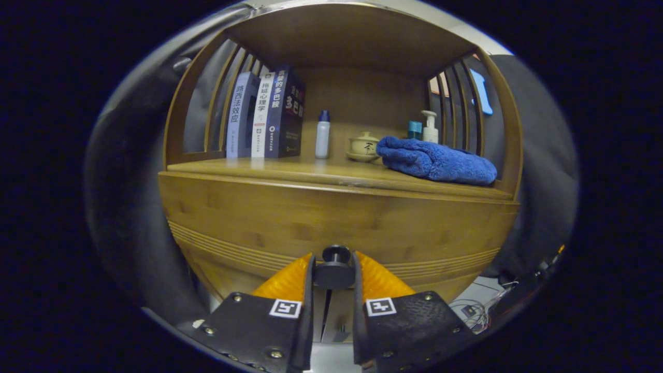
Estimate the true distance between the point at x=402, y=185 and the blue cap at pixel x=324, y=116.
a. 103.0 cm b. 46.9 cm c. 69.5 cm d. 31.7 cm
d.
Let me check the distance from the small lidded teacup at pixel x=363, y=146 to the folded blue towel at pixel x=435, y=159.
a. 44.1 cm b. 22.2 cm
b.
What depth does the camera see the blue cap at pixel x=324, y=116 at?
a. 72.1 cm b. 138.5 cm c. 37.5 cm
c.
